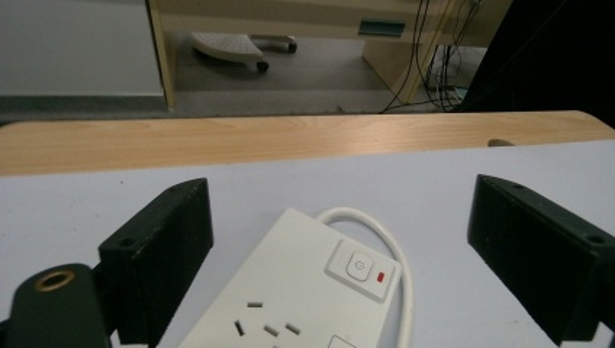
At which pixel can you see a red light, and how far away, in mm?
[380, 277], 187 mm

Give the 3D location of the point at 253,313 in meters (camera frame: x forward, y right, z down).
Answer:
(0.163, -0.028, 0.072)

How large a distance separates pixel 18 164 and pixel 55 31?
109.3 cm

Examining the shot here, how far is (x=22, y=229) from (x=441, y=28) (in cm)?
157.6

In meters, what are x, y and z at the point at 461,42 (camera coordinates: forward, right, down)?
(1.466, 0.722, -0.617)

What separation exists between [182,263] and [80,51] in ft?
4.49

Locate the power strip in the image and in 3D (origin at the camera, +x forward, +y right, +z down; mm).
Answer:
(289, 305), at (169, -10, 70)

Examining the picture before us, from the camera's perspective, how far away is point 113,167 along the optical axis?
0.917 ft

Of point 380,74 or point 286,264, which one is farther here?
point 380,74

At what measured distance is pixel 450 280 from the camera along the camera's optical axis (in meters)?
0.23

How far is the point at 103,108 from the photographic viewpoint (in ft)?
4.16

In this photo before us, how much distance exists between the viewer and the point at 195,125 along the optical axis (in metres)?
0.34

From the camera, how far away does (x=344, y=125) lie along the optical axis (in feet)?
1.25

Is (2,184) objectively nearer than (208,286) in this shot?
No

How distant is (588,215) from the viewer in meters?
0.30

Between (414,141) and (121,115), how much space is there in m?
1.25

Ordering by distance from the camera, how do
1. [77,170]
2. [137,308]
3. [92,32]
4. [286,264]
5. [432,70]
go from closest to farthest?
[137,308] < [286,264] < [77,170] < [92,32] < [432,70]

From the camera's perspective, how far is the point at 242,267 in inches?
7.12

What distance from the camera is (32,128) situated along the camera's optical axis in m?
0.30
